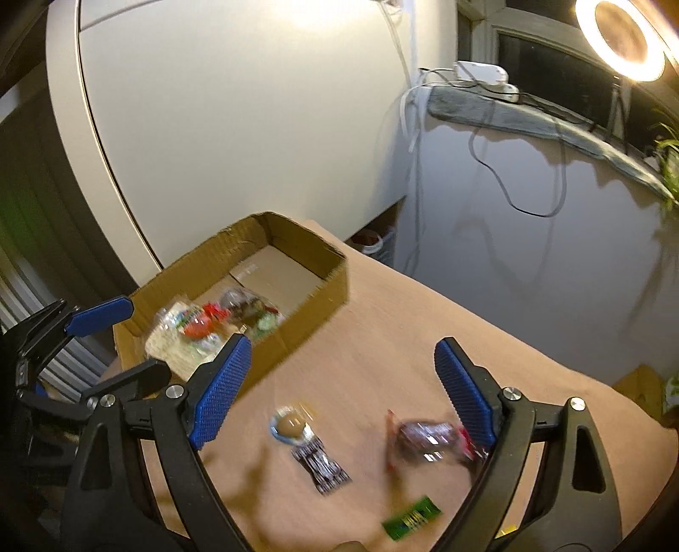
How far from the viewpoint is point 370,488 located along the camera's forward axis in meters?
0.160

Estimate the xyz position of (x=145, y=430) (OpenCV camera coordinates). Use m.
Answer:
(-0.061, 0.051, 0.053)

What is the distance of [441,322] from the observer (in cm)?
27.1

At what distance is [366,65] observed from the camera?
0.380m

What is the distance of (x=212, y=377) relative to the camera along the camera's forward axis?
77 millimetres

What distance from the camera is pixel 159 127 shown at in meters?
0.206

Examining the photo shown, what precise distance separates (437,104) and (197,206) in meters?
0.544

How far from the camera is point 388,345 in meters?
0.259

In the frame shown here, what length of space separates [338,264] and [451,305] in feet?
0.465

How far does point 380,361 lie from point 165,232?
0.293 meters

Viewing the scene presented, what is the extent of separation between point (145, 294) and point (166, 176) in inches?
5.81

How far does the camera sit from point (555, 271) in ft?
1.638

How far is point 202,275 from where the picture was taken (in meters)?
0.317

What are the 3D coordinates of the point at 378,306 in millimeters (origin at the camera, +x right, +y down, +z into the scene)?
(44, 44, 296)

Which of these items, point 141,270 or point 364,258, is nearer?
point 141,270

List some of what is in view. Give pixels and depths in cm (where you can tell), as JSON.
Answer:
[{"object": "red-ended dark packet", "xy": [425, 435], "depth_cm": 16.3}, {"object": "green packet", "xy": [412, 518]}, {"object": "open cardboard box", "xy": [314, 297], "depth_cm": 24.1}, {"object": "dark striped packet", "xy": [323, 465], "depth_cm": 17.2}]

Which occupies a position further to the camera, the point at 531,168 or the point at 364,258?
the point at 531,168

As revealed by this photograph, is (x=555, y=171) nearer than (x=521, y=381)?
No
